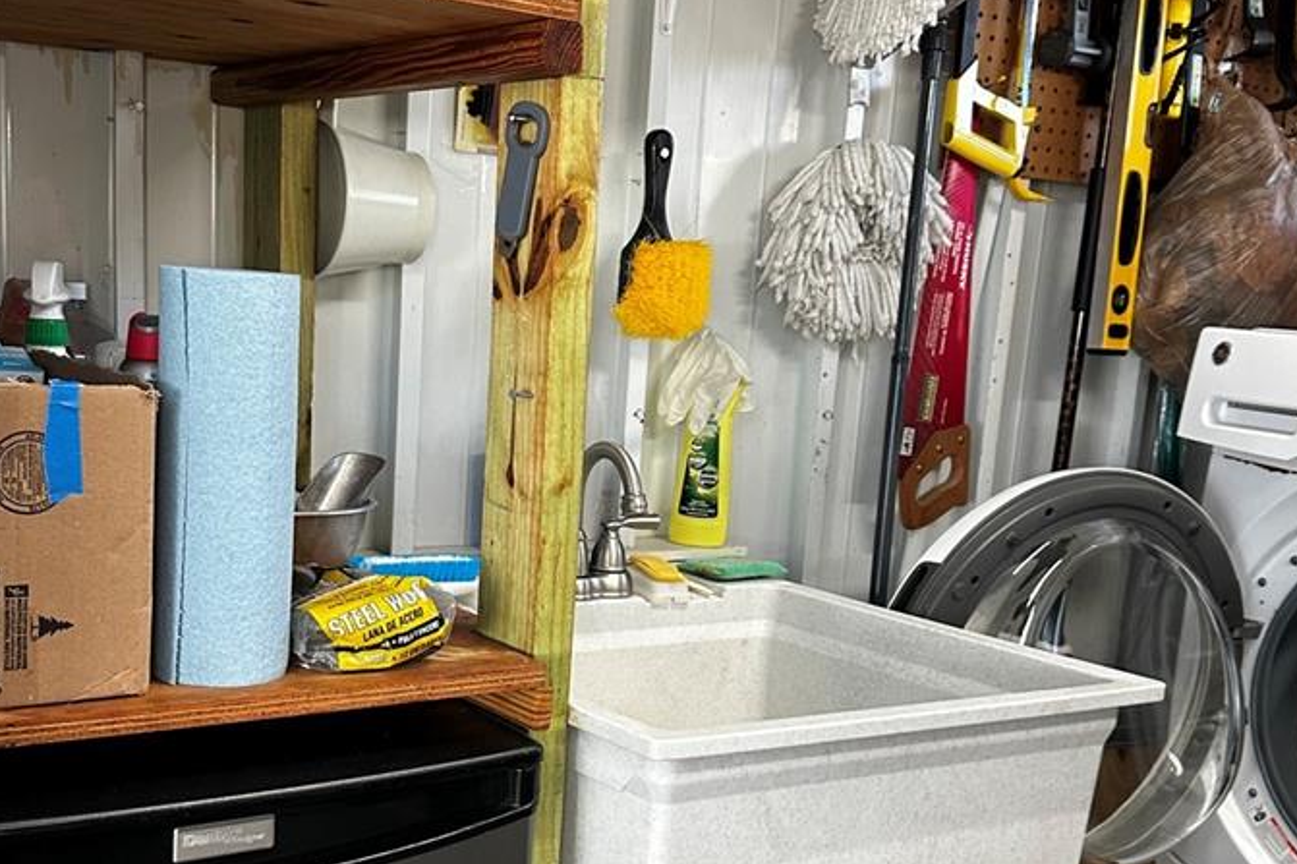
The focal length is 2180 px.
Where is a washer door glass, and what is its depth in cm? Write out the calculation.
Pixel: (1124, 619)
Edges: (1031, 486), (1210, 810)
Size in the image = √((1210 − 1031)² + (810 − 486)²) = 370 px
Physical size ≈ 40.7 cm
Depth = focal length × physical size / size in the image = 2180 × 40.7 / 370 = 239.8 cm
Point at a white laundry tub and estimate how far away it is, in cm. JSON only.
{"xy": [807, 847], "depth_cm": 171.2}
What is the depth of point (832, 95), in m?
2.324
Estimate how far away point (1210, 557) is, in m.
2.363
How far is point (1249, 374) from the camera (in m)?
2.344
